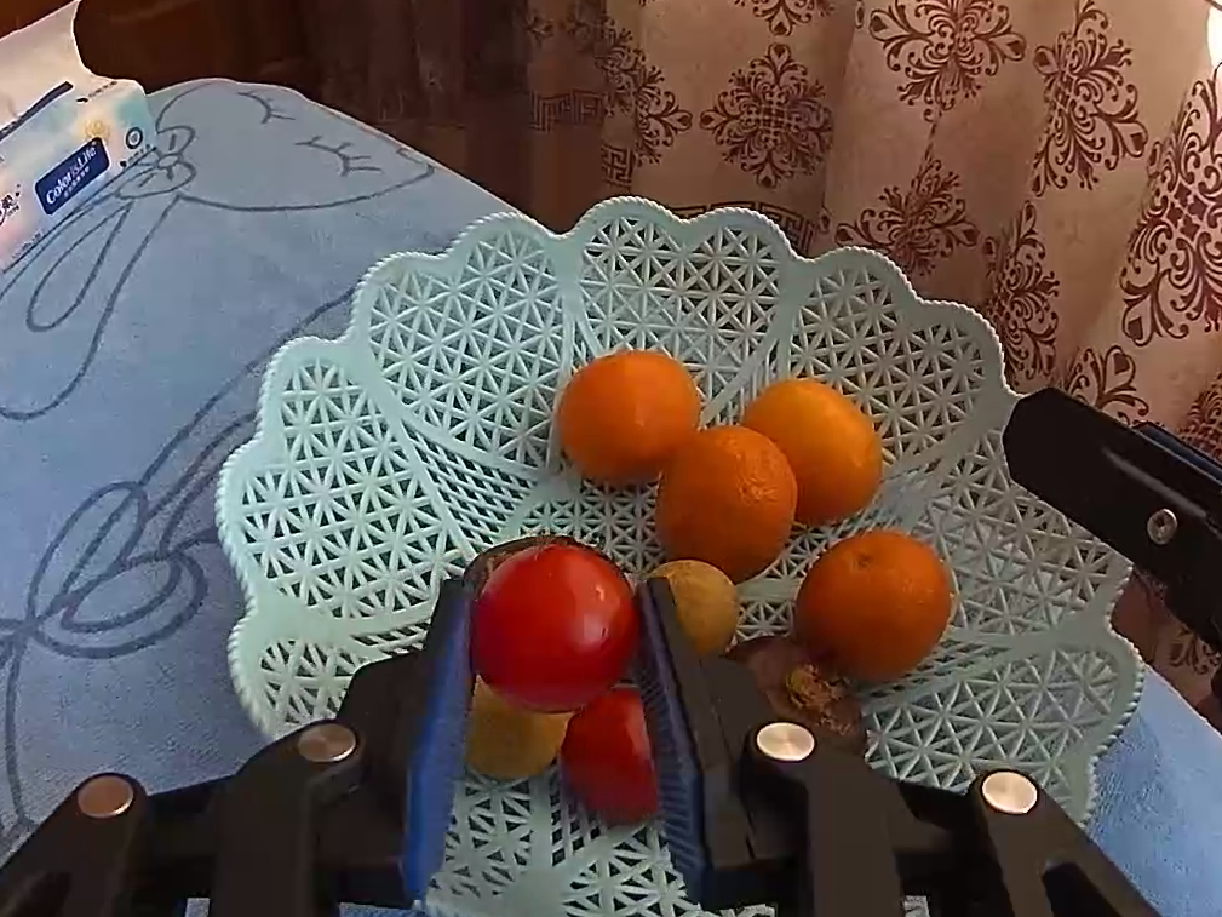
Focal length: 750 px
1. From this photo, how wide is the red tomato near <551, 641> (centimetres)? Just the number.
2.5
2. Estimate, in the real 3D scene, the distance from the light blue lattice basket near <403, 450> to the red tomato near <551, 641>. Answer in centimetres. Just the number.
10.3
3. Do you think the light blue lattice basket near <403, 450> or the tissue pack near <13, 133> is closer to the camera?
light blue lattice basket
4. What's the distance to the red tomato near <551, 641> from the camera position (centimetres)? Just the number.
10.7
